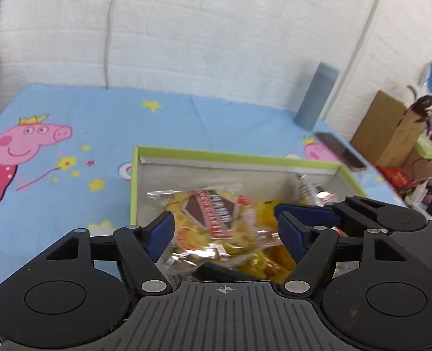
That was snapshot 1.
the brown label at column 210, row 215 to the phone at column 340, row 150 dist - 50 cm
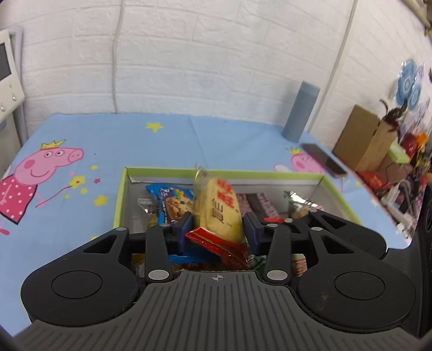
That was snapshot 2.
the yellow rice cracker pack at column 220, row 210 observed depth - 15 cm
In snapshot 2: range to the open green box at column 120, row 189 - 17 cm
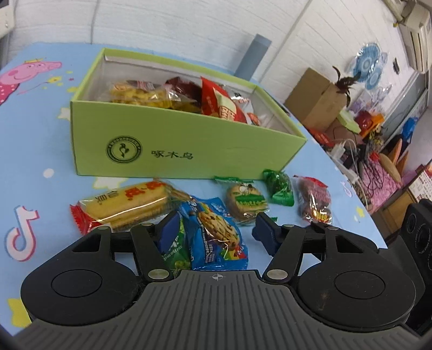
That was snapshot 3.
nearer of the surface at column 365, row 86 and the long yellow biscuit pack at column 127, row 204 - the long yellow biscuit pack at column 127, row 204
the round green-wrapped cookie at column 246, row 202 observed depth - 24 cm
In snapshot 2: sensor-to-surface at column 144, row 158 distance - 36 cm
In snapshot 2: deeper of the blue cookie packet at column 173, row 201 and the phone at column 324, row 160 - the phone
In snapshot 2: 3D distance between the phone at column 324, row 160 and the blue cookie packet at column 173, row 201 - 50 cm
